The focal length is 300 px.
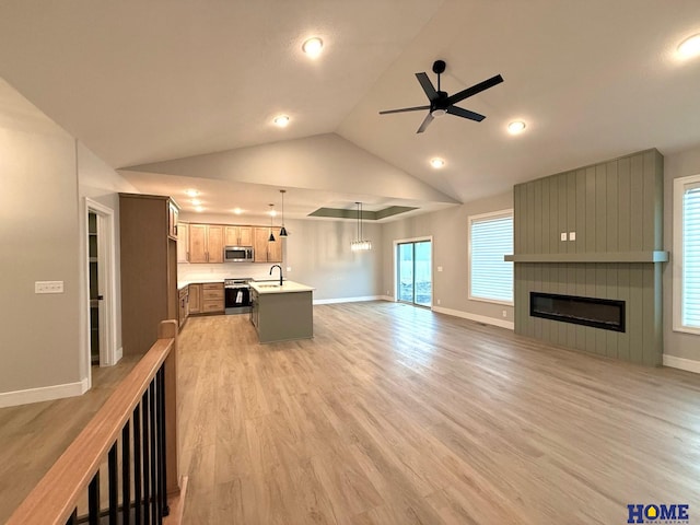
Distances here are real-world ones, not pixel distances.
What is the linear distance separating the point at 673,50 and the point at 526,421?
11.5 ft

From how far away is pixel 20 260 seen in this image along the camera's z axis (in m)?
2.94

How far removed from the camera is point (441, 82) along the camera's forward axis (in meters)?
3.72

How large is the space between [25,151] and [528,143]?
234 inches

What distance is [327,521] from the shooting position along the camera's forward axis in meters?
1.68

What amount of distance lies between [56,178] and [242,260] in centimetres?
520

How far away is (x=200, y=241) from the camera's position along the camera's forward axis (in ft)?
25.5

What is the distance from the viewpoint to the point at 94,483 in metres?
0.83

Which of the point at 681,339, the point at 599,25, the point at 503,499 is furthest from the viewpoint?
the point at 681,339

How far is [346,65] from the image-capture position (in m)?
3.21

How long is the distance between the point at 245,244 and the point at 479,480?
7.54 m

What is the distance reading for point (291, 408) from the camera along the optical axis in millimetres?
2902

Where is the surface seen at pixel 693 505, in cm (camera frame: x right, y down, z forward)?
(198, 140, 176)

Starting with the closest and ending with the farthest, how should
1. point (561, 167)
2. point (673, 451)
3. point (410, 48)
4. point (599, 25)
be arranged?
point (673, 451)
point (599, 25)
point (410, 48)
point (561, 167)

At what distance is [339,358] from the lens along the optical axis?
4.32 metres

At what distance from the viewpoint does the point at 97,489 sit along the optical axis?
802mm

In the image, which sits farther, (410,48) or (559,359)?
(559,359)

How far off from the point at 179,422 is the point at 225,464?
2.62ft

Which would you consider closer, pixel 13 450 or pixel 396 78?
pixel 13 450

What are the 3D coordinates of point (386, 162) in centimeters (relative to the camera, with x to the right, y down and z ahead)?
(72, -197, 601)

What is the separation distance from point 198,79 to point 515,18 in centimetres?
289

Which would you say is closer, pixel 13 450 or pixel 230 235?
pixel 13 450

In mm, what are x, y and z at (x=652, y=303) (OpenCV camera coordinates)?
(3916, 531, 3947)
